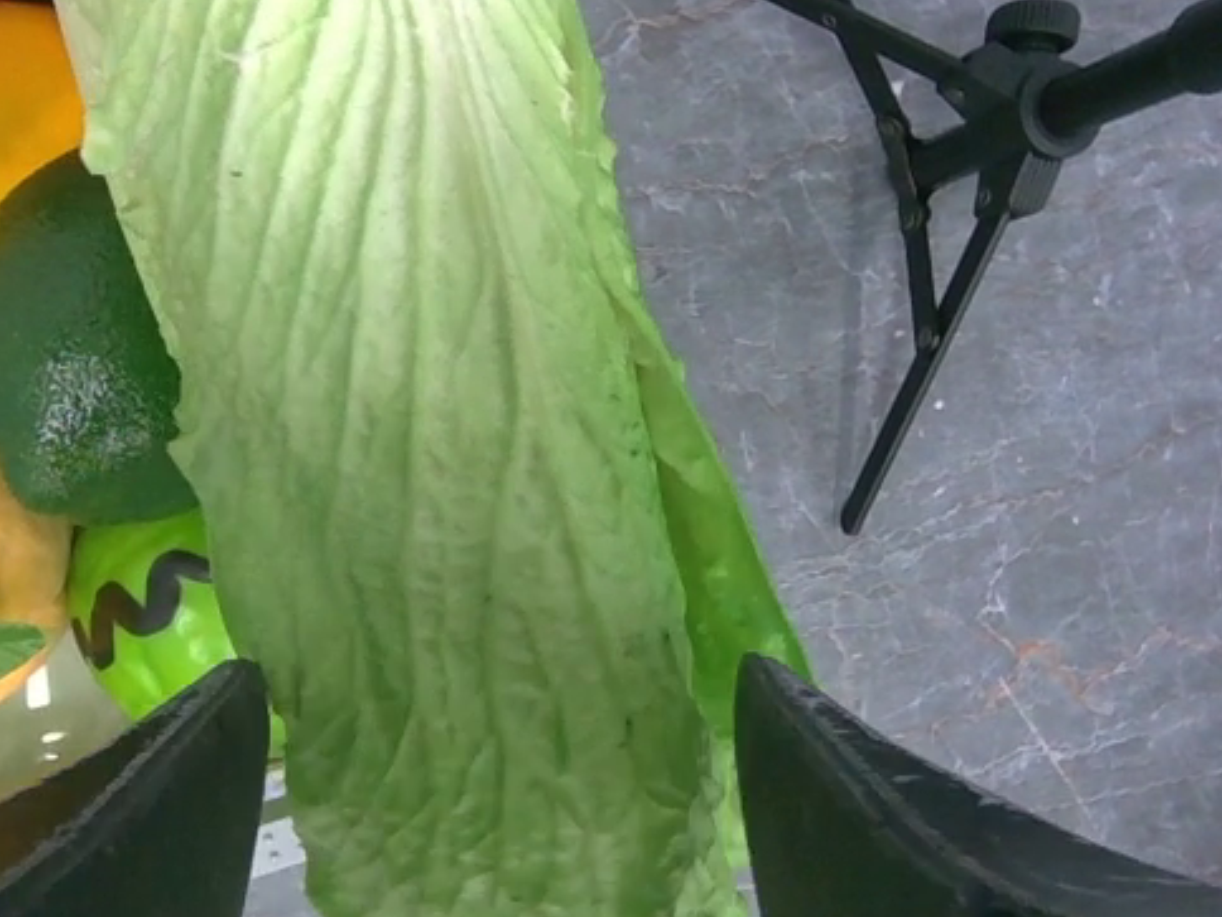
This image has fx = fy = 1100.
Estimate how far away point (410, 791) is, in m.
0.140
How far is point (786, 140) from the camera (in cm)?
32.4
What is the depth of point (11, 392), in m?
0.187
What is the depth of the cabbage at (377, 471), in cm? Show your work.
Actual size ≈ 6.4 cm
Endpoints: (208, 523), (679, 379)
Size in pixels = sqrt((679 - 208)^2 + (523 - 379)^2) = 493 px
Depth = focal length * actual size / size in pixels = 1100 * 6.4 / 493 = 14.3 cm
